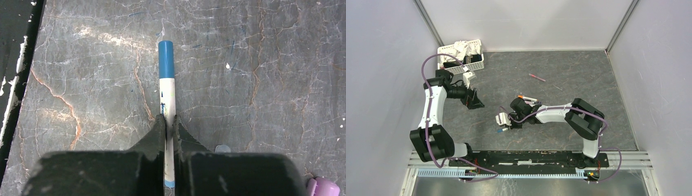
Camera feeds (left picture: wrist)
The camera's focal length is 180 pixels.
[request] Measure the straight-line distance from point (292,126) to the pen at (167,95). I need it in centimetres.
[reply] ~12.6 centimetres
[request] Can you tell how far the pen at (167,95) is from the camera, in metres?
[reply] The pen at (167,95) sits about 0.145 metres away.
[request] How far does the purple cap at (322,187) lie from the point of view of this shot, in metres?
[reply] Approximately 0.157 metres.
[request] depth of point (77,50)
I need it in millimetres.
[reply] Estimated at 145 millimetres.
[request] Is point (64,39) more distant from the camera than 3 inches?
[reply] yes
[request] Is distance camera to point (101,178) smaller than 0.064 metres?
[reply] yes
